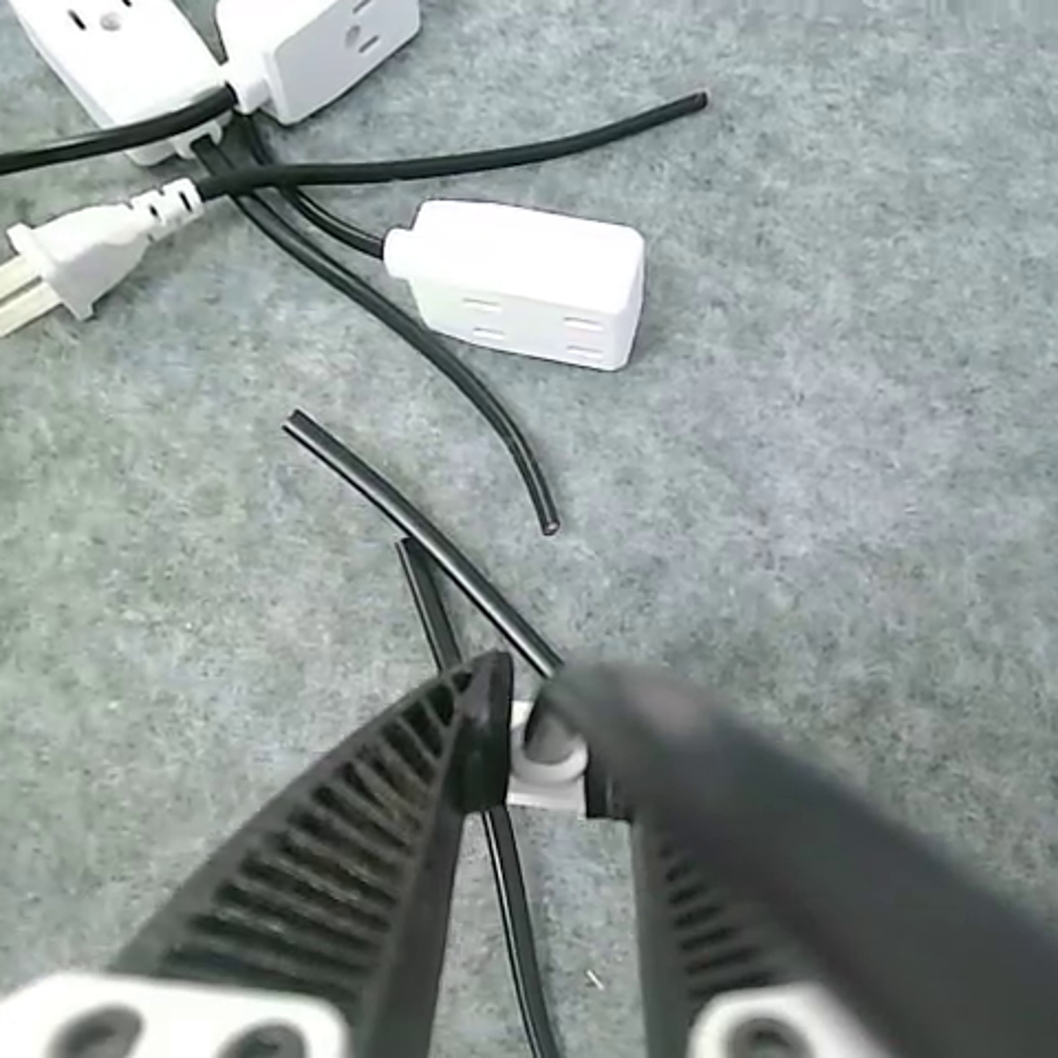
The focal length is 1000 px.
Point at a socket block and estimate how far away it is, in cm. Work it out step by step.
Location: (519, 285)
Edge pixels: (499, 349), (525, 208)
Size in the image = √((525 - 499)² + (349 - 208)²) = 143 px
True size ≈ 3.3 cm
Distance = focal length × true size / size in the image = 1000 × 3.3 / 143 = 23.1 cm
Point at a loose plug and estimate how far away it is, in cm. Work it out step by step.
Location: (69, 263)
Edge pixels: (72, 213), (96, 300)
Size in the image = √((96 - 72)² + (300 - 213)²) = 90 px
True size ≈ 1.9 cm
Distance = focal length × true size / size in the image = 1000 × 1.9 / 90 = 21.1 cm
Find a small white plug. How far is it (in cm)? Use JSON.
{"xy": [547, 757], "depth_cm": 12.6}
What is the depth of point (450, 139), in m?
0.259
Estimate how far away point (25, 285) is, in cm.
22.7
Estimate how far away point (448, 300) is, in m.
0.225
